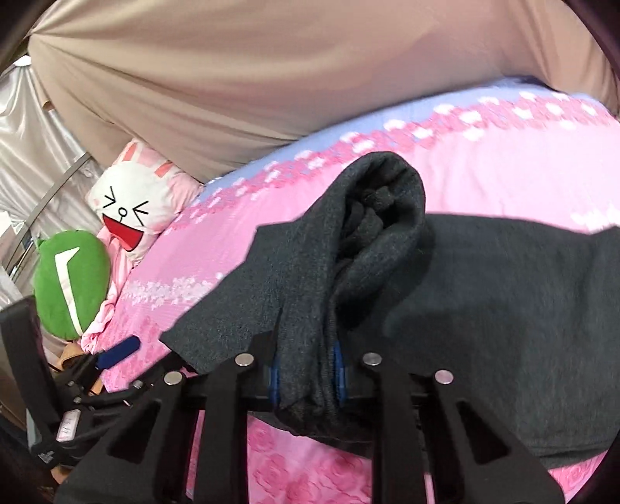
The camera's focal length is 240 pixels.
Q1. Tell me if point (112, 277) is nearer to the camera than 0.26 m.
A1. No

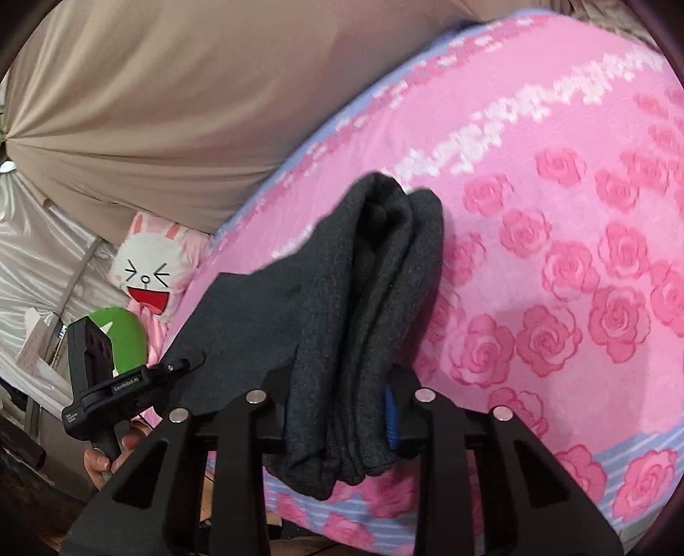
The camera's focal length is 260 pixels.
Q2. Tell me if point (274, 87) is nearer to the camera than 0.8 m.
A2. Yes

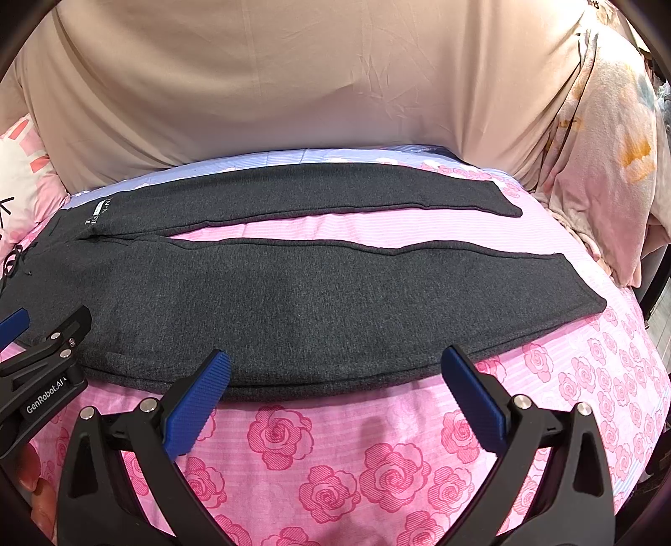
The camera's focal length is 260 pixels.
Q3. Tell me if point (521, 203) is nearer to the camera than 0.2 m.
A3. No

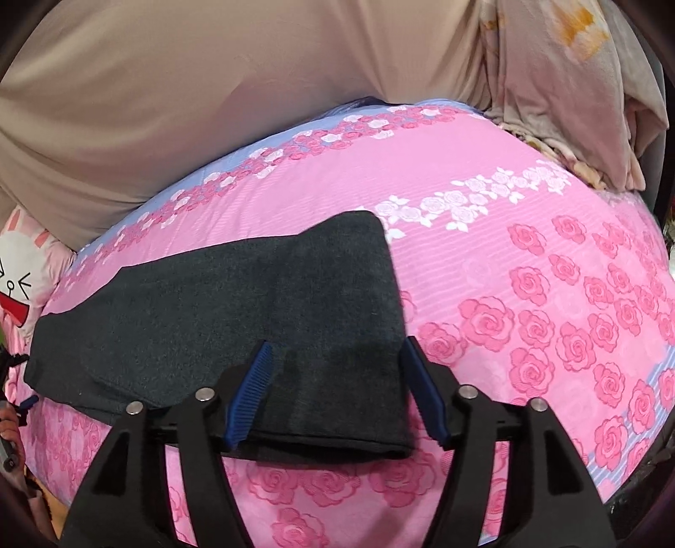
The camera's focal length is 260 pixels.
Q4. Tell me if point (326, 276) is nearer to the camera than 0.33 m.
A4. Yes

